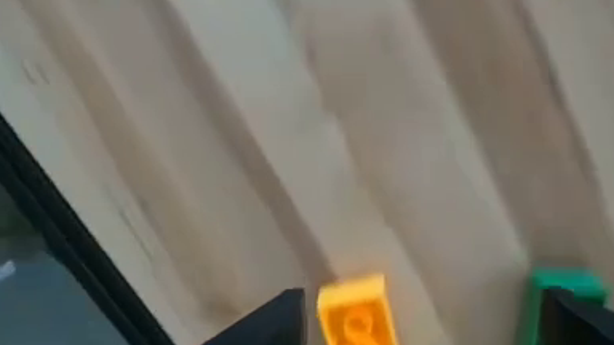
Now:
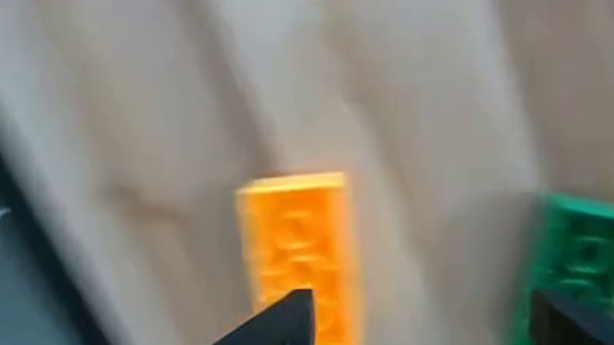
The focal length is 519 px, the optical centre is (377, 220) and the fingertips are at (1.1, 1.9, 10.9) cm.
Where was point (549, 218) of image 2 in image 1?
[537, 293]
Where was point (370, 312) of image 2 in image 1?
out of view
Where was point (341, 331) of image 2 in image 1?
out of view
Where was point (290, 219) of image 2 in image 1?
[352, 319]
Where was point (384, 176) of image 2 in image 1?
[414, 274]
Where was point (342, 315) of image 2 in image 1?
out of view
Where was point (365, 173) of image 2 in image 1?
[400, 273]
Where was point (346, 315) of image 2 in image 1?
out of view
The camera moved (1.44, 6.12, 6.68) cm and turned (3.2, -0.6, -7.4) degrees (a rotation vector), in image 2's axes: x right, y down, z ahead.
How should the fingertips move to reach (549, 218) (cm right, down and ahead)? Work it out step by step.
In image 1: (537, 293)
Lens distortion: small
Corrected for the turn = (537, 293) rotated by (-3.2, 0.6, 7.4) degrees = (532, 344)
Parallax in y = 344 - 218 = 126 px
Pixels from centre = 344 - 220 = 124 px
Depth = (focal length * move down - pixels from centre * move ahead) / parallax = (519 * 6.12 - 124 * 6.68) / 126 = (3176.28 - 828.32) / 126 = 2347.96 / 126 = 18.6 cm
Right of the camera = (x - centre x) * depth / focal length = (549 - 377) * 18.6 / 519 = 6.2 cm
Down from the camera = (y - centre y) * depth / focal length = (218 - 220) * 18.6 / 519 = -0.1 cm
Offset = (right, down, depth) - fingertips = (6.2, -0.1, 18.6) - (1.1, 1.9, 10.9) = (5.1, -2.0, 7.7) cm
Between the fingers? no
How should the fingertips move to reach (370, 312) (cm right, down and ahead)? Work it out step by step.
In image 1: out of view, so can't triangulate
Estimated depth ≈ 21.4 cm
Right of the camera = (x - centre x) * depth / focal length = (370 - 377) * 21.4 / 519 = -0.3 cm
Down from the camera = (y - centre y) * depth / focal length = (312 - 220) * 21.4 / 519 = 3.8 cm
Offset = (right, down, depth) - fingertips = (-0.3, 3.8, 21.4) - (1.1, 1.9, 10.9) = (-1.4, 1.9, 10.5) cm
Between the fingers? no
